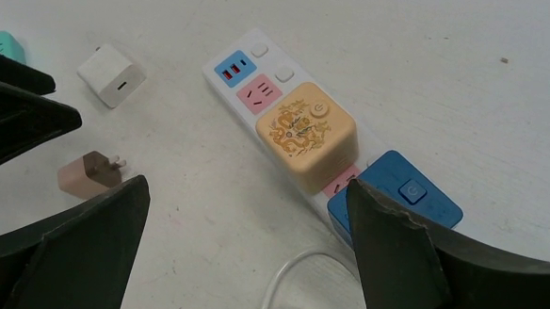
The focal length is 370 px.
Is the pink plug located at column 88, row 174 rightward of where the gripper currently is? No
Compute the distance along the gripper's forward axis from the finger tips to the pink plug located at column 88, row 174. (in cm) 11.8 cm
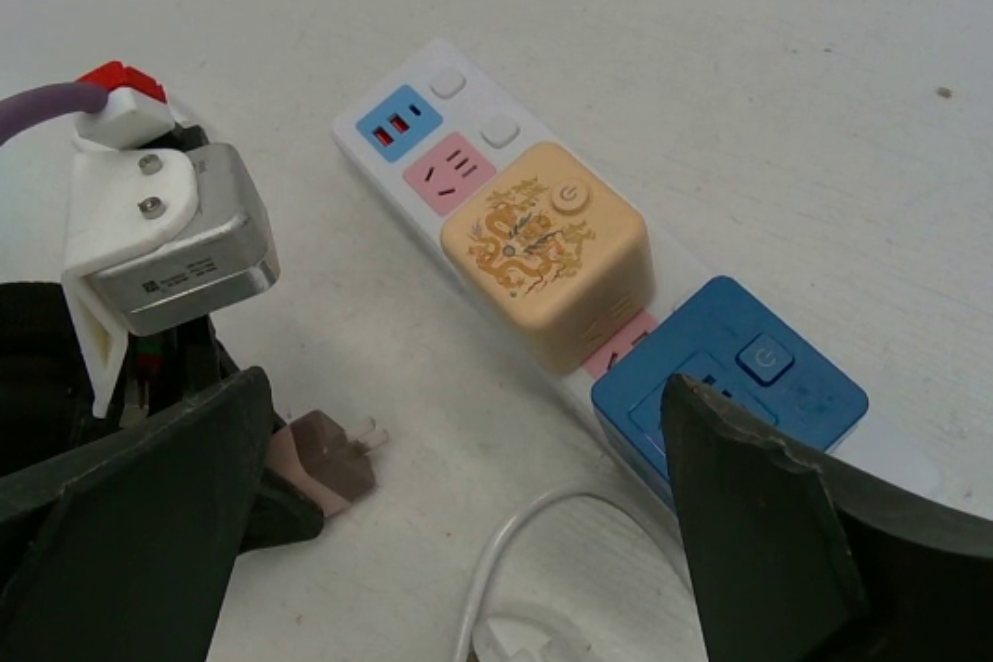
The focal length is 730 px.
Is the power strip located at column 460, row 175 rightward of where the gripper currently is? No
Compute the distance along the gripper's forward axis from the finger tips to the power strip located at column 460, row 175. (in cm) 17.9 cm
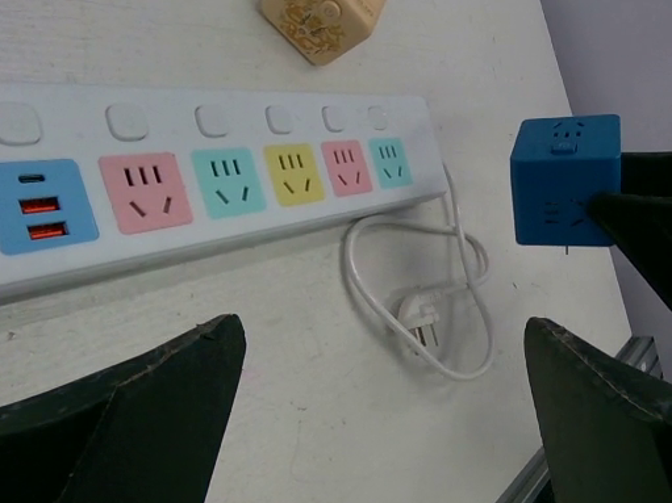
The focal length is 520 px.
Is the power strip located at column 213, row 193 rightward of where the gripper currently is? No
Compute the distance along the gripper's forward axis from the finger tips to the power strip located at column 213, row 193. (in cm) 10.4 cm
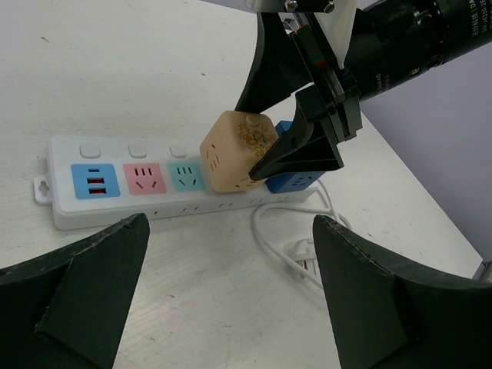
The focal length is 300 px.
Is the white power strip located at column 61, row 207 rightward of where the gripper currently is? No
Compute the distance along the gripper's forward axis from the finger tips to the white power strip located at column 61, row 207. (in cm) 4.8 cm
